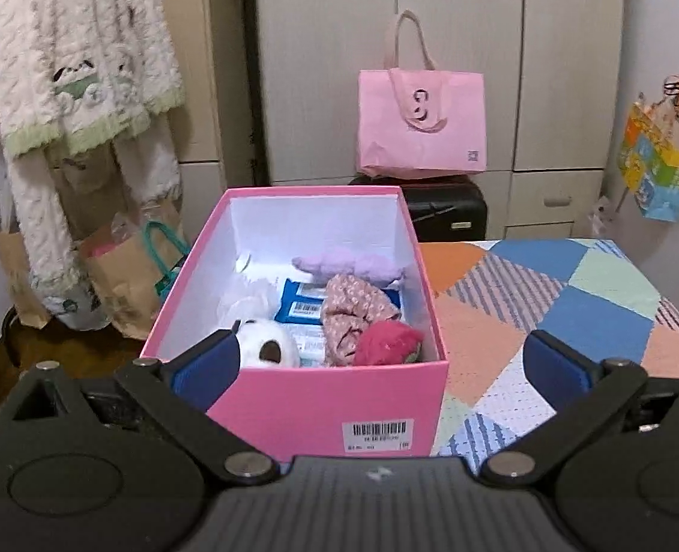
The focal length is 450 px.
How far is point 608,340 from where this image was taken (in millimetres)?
418

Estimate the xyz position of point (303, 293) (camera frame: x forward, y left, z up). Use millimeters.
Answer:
(486, 39, -19)

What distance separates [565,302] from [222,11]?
1.22 meters

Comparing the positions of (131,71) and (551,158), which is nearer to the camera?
(131,71)

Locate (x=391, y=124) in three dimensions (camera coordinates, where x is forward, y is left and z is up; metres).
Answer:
(1.036, -0.123, 0.367)

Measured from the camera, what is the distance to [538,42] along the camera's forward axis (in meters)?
1.02

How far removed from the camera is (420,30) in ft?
3.31

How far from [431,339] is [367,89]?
0.87 metres

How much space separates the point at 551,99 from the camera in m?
1.11

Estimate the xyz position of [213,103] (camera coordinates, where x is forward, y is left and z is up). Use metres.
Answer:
(1.208, 0.378, 0.496)

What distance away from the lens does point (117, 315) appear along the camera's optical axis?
115.4 centimetres

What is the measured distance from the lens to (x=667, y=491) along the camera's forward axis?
45 mm

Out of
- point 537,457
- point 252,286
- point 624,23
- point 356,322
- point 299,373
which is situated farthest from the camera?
point 624,23

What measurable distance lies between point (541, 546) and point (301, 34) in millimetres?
1165

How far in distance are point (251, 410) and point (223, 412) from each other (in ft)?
0.07

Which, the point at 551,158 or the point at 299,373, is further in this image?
the point at 551,158

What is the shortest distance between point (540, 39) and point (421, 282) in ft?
3.41

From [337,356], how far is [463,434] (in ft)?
0.41

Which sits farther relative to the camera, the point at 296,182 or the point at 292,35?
the point at 296,182

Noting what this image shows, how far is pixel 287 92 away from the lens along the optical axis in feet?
3.58

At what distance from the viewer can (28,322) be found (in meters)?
1.27

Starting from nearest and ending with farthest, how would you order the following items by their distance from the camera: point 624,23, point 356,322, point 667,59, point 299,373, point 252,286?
point 299,373, point 356,322, point 252,286, point 667,59, point 624,23

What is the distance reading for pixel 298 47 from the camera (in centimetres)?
102.8
